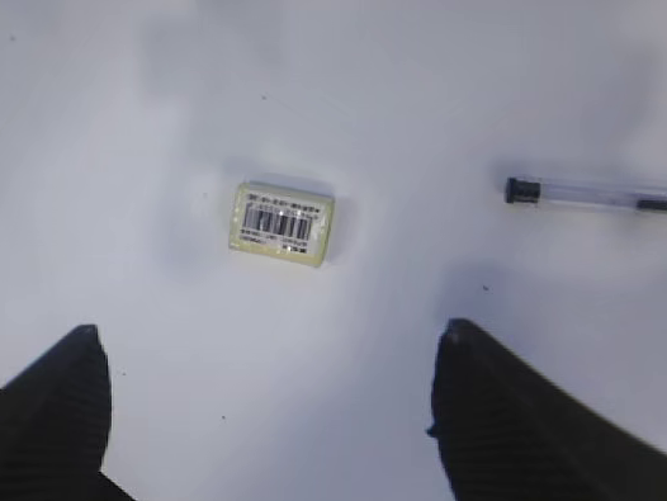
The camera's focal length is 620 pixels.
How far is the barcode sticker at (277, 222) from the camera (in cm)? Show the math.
True size: about 3.1 cm
Opposite edges: (234, 214), (327, 232)
Size in the image = sqrt((327 - 234)^2 + (232 - 214)^2) = 95 px
Depth = focal length * true size / size in the image = 620 * 3.1 / 95 = 20.2 cm
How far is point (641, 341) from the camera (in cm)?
19.5
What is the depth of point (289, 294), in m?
0.215
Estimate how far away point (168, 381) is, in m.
0.228
